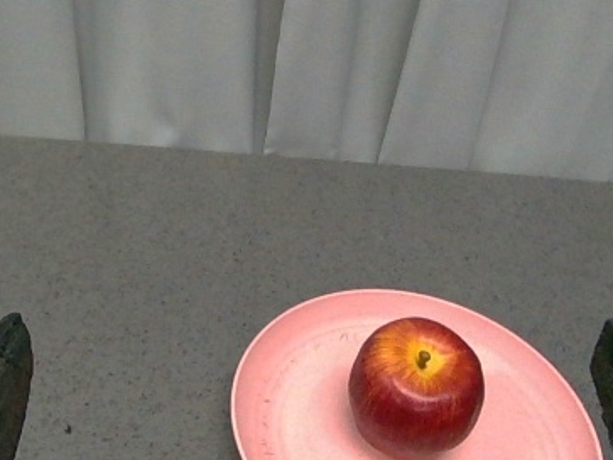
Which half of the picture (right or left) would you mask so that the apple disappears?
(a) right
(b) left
a
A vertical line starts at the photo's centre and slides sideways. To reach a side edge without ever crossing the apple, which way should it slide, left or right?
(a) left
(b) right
a
